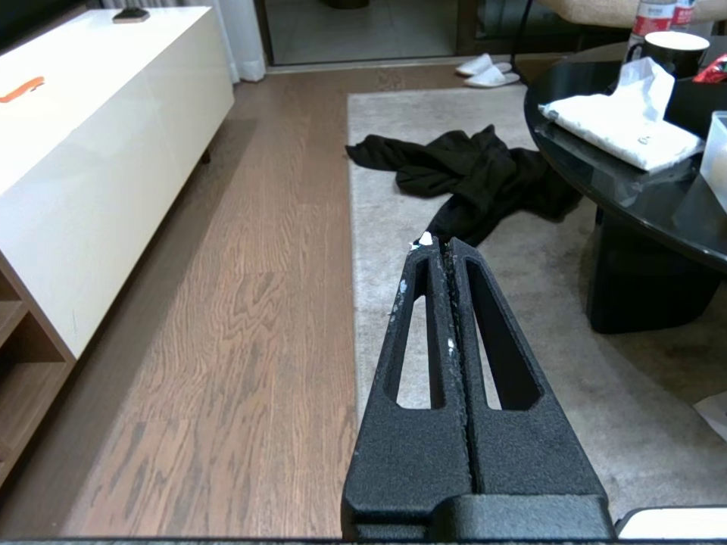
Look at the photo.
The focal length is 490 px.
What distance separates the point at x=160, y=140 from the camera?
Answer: Around 1192 millimeters.
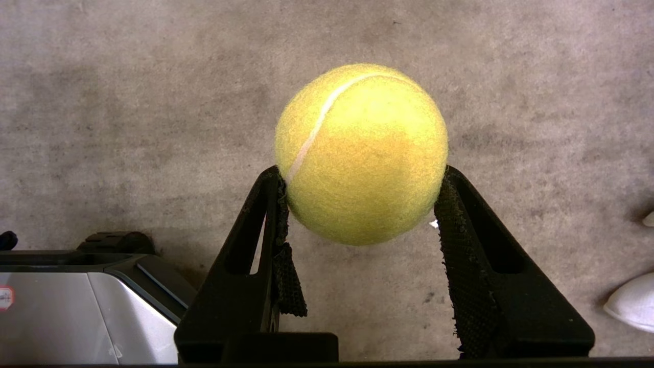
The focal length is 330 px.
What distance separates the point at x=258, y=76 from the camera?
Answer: Around 552 millimeters.
